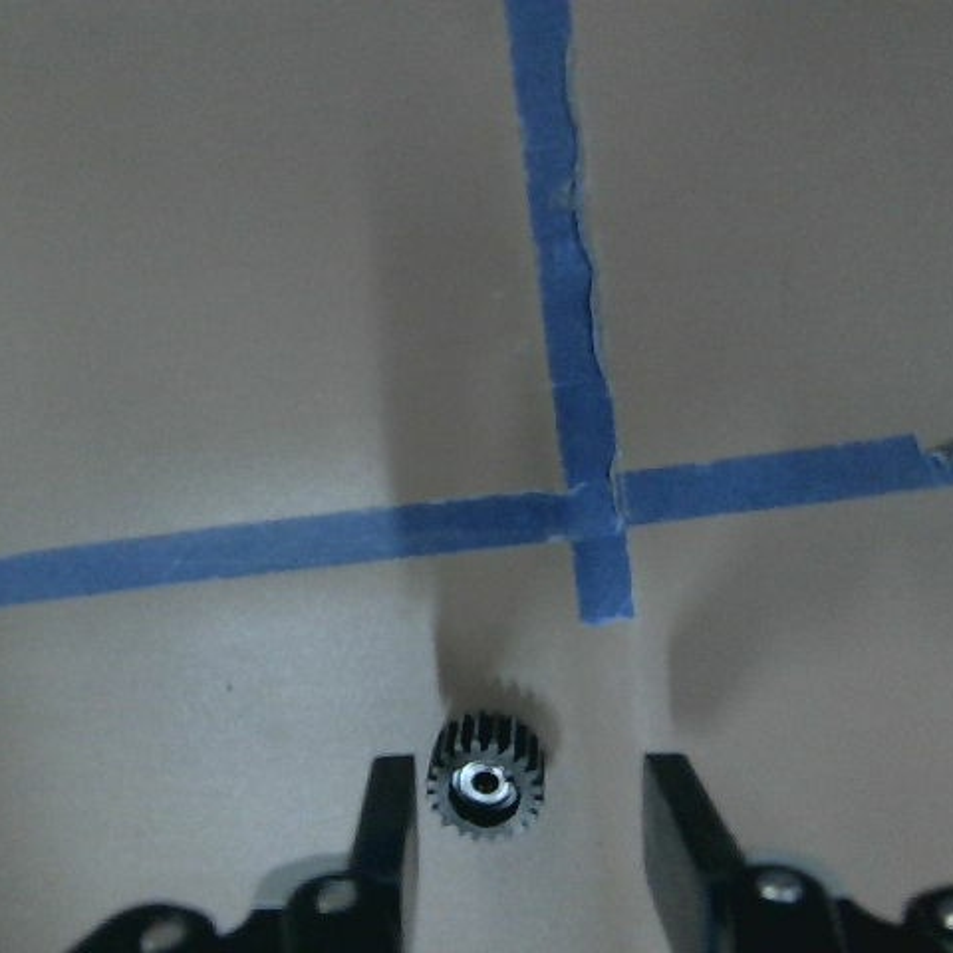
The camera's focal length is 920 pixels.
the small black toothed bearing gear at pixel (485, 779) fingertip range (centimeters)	1.3
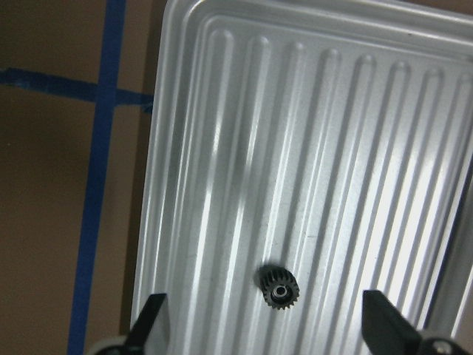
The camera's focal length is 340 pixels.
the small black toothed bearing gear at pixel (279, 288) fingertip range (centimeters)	5.1
